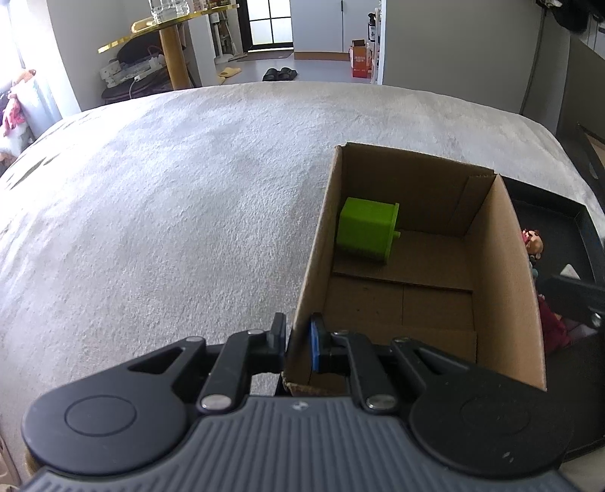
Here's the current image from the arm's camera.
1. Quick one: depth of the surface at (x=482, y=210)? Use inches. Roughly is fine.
~8 in.
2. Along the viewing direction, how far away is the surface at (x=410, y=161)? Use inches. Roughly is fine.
~8 in.
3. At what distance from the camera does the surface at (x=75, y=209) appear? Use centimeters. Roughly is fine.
~36 cm.
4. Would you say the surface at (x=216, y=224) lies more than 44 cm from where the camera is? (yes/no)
No.
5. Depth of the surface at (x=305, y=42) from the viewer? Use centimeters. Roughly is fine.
~201 cm.
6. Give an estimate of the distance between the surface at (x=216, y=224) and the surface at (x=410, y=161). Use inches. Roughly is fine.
~8 in.
